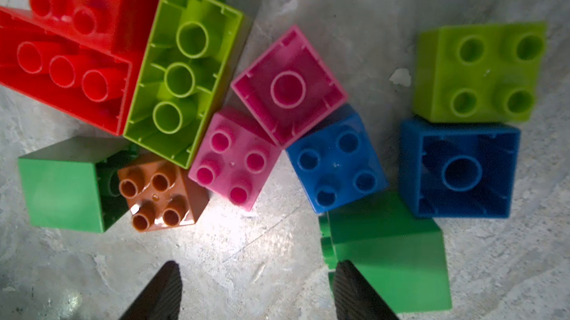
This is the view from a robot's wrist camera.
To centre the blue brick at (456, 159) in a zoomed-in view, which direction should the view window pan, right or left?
right

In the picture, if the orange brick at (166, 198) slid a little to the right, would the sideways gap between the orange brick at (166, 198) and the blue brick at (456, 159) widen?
no

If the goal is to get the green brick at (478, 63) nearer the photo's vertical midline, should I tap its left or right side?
right

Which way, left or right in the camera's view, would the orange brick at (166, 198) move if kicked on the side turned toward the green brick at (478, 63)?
left

